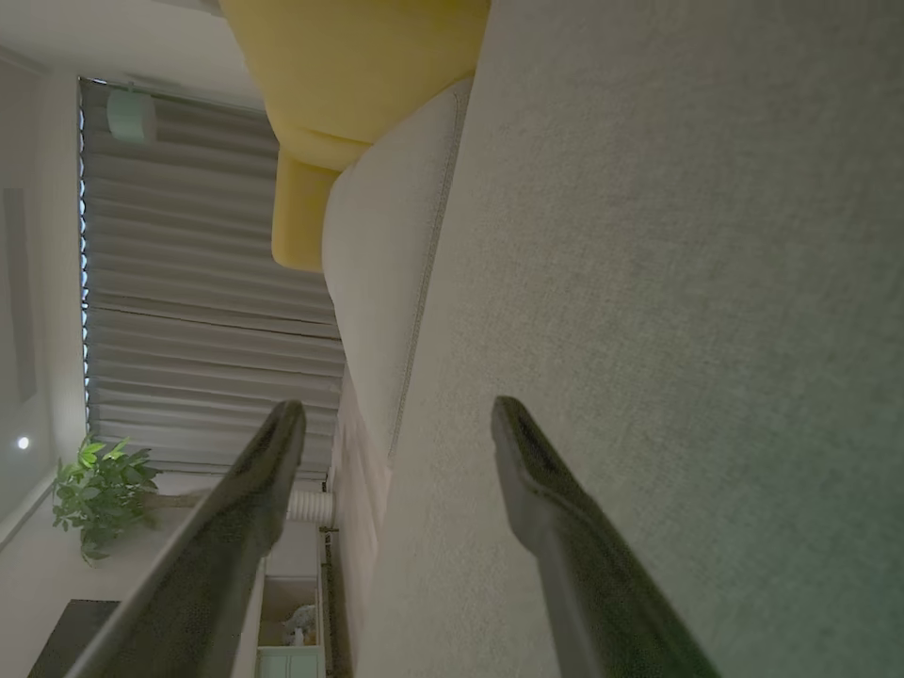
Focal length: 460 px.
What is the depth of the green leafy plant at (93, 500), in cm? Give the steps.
True span ≈ 76.0 cm
Edge pixels: (63, 528), (149, 452)
Apparent span = √((149 - 63)² + (528 - 452)²) = 115 px
Distance = focal length × true span / apparent span = 460 × 76.0 / 115 = 304.0 cm
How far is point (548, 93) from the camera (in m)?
0.229
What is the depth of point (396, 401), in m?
0.663
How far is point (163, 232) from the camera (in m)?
3.377
